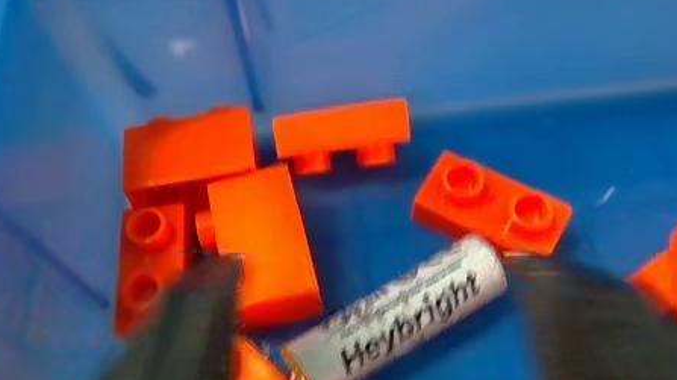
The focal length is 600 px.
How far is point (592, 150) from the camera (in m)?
0.15
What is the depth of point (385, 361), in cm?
12.7
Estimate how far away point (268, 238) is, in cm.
13.6
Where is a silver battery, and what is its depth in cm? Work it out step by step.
Location: (362, 338)
Edges: (379, 289), (415, 347)
Apparent size = √((415 − 379)² + (347 − 289)²) = 68 px
Actual size ≈ 1.4 cm
Depth = focal length × actual size ÷ apparent size = 600 × 1.4 ÷ 68 = 12.4 cm
